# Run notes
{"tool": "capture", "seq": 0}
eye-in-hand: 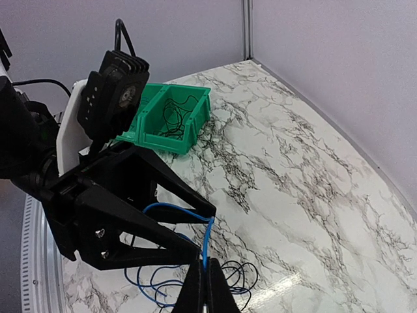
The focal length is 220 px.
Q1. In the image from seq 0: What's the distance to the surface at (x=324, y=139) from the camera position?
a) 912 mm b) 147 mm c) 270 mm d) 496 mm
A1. d

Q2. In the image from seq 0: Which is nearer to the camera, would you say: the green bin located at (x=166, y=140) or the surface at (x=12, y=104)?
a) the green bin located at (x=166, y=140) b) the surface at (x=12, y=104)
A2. b

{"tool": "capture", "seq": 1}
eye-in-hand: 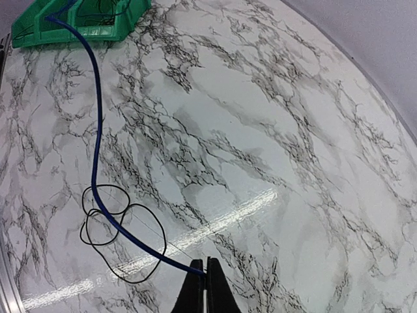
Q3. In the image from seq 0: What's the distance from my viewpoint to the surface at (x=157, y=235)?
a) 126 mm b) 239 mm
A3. a

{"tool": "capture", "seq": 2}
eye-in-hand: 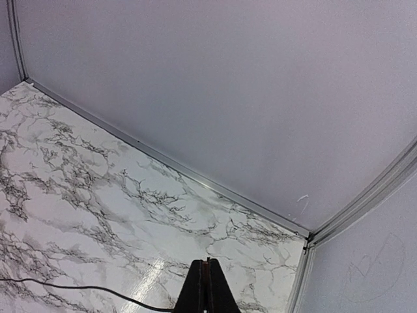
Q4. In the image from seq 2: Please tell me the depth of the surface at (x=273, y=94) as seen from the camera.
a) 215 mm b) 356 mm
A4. b

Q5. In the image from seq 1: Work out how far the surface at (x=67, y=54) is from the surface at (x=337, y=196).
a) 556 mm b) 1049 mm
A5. a

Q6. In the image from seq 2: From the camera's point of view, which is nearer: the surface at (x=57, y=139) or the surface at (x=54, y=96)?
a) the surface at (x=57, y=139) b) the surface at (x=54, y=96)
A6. a

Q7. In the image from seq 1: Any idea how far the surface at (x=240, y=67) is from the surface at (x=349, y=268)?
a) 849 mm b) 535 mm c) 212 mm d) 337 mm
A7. d

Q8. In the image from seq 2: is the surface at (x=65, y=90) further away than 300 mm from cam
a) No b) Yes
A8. b

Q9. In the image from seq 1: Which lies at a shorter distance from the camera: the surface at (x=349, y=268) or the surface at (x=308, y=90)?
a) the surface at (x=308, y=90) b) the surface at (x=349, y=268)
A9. b

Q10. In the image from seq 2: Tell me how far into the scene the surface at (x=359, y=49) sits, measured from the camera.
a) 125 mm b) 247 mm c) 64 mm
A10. b

